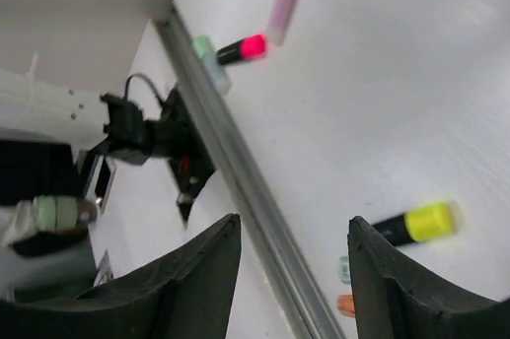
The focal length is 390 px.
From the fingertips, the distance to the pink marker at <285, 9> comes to 0.380 meters.
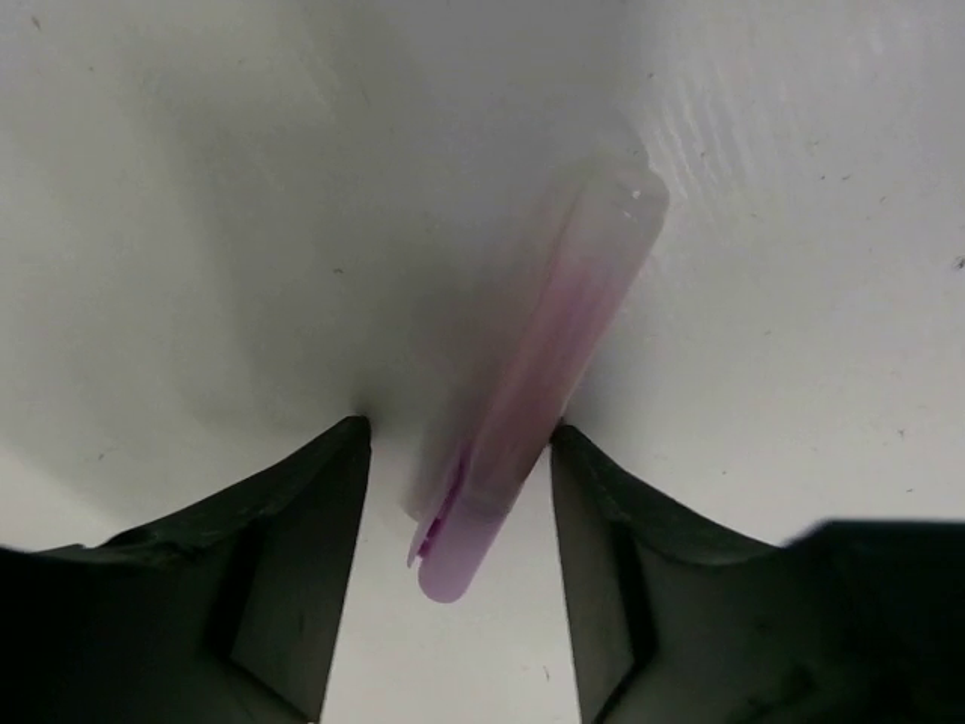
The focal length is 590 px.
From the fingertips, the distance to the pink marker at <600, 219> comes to 0.063 meters.
